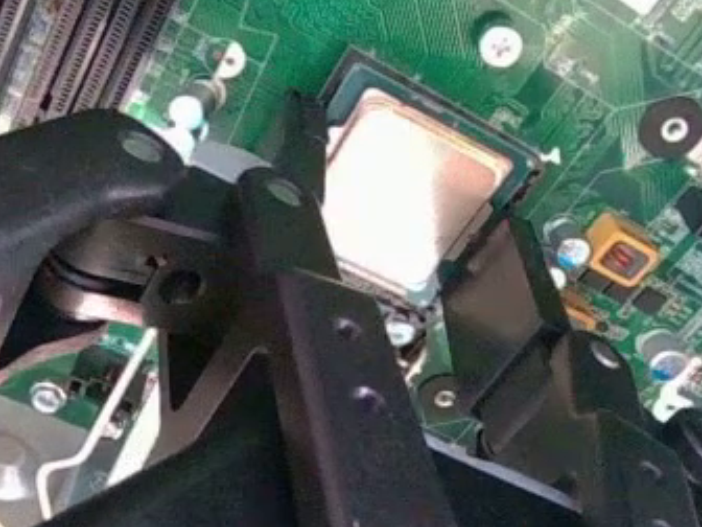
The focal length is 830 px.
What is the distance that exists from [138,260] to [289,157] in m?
0.033

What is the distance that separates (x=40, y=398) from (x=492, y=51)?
0.122 meters

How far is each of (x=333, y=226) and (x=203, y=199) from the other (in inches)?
1.68

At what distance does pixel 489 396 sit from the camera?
0.134m

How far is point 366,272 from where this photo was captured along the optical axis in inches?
6.26

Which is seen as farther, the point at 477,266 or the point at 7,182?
the point at 477,266

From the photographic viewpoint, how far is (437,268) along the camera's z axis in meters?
0.158

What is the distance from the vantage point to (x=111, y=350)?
0.575ft

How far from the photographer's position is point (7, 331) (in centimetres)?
10.1

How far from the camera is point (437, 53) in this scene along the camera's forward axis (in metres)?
0.142

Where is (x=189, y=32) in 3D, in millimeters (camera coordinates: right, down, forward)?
(-28, -39, 140)

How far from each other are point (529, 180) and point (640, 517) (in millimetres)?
78

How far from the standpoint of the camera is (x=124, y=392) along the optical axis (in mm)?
169

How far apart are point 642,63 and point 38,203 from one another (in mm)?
104

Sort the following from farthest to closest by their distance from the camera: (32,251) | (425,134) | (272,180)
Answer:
(425,134)
(272,180)
(32,251)

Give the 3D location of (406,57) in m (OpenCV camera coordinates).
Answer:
(0.010, -0.036, 0.143)

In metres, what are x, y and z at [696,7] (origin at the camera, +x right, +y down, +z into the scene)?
(0.058, -0.043, 0.138)

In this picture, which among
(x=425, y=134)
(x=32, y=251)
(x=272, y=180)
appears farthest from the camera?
(x=425, y=134)

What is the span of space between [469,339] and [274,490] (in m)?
0.077

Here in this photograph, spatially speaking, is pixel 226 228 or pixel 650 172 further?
pixel 650 172

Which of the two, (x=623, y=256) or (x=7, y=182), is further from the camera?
(x=623, y=256)

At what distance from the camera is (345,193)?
0.147 metres

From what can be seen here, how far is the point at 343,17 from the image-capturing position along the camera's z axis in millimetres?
139
